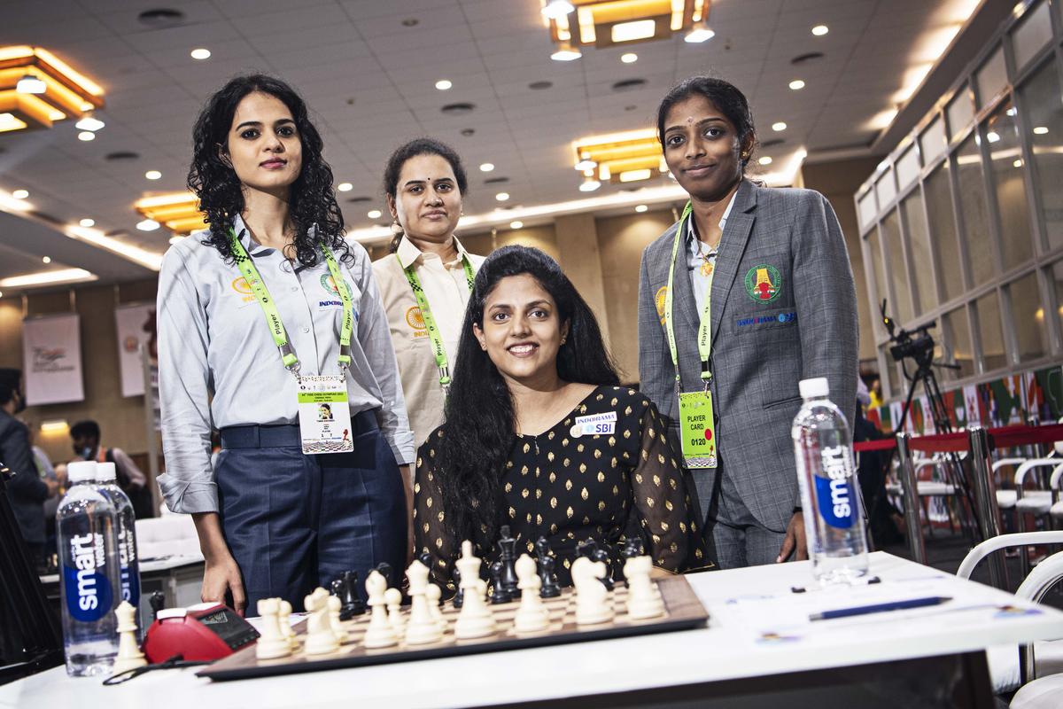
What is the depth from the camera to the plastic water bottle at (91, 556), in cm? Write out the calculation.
Edge pixels: (83, 462), (96, 676)
Physical size across the line of sight ≈ 27.9 cm
Size in pixels = √((96 − 83)² + (676 − 462)²) = 214 px
Focal length ≈ 990 px
Distance from the camera = focal length × physical size ÷ size in pixels = 990 × 27.9 ÷ 214 = 129.1 cm
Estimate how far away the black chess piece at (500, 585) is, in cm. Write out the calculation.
Edge pixels: (496, 561), (502, 603)
Physical size across the line of sight ≈ 5.8 cm
Size in pixels = √((502 − 496)² + (603 − 561)²) = 42 px
Distance from the camera = focal length × physical size ÷ size in pixels = 990 × 5.8 ÷ 42 = 136.7 cm
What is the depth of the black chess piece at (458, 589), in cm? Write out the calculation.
Edge pixels: (458, 568), (455, 608)
Physical size across the line of sight ≈ 5.5 cm
Size in pixels = √((458 − 455)² + (608 − 568)²) = 40 px
Distance from the camera = focal length × physical size ÷ size in pixels = 990 × 5.5 ÷ 40 = 136.1 cm
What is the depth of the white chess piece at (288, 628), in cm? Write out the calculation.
Edge pixels: (282, 600), (292, 651)
Physical size across the line of sight ≈ 6.2 cm
Size in pixels = √((292 − 282)² + (651 − 600)²) = 52 px
Distance from the camera = focal length × physical size ÷ size in pixels = 990 × 6.2 ÷ 52 = 118.0 cm
